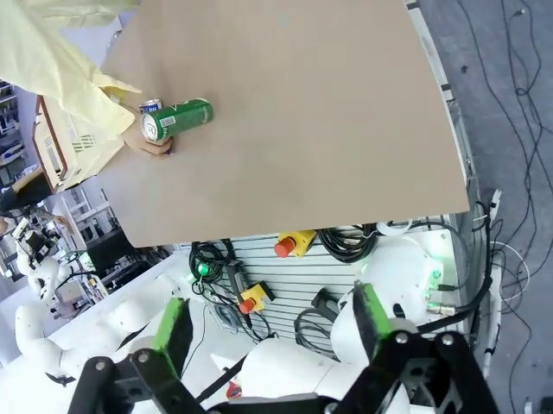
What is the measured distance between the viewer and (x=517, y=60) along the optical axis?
783mm

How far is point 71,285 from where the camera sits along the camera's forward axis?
329.3 centimetres

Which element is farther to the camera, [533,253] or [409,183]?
[533,253]

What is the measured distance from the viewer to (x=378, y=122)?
0.396m

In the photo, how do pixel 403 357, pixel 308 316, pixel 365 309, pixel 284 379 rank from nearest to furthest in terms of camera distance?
pixel 403 357
pixel 365 309
pixel 284 379
pixel 308 316

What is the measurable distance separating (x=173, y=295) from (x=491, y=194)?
1.288 metres

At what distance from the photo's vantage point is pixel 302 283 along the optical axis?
85.7 cm

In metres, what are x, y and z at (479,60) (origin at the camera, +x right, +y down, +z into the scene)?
(0.746, -0.557, 0.876)

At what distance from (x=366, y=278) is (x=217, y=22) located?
1.762 feet

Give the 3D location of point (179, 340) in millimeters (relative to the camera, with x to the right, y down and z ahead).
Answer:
(-44, 58, 128)

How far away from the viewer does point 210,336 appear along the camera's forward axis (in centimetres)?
133.0

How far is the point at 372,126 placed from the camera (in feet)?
1.321

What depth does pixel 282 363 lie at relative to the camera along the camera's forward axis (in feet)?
1.317

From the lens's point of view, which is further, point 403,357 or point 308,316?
point 308,316

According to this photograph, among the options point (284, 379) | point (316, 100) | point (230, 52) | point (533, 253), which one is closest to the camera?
point (284, 379)

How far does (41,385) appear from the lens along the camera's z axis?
0.655m

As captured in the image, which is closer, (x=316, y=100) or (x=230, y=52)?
(x=316, y=100)

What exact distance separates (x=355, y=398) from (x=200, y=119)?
54.3 cm

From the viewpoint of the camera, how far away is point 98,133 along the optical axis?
0.780 metres

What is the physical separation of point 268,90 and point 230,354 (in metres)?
1.089

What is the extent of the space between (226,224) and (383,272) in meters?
0.359

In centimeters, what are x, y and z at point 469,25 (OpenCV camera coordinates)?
(70.5, -68.4, 83.5)

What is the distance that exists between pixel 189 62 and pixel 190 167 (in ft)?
0.791
